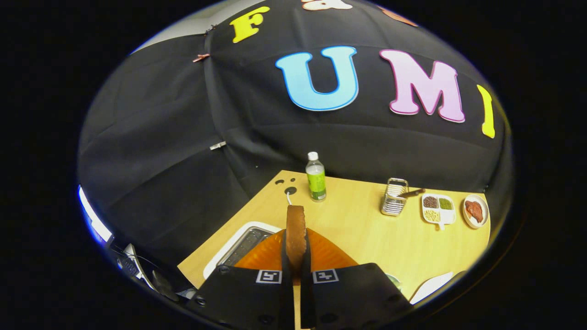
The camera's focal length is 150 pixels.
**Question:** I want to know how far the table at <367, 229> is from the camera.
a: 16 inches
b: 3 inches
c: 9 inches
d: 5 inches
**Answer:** a

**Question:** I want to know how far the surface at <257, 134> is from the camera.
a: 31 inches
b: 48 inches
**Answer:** a

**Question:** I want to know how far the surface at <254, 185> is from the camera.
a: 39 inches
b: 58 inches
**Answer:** a

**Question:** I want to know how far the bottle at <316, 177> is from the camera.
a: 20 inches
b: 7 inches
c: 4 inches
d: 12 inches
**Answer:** a

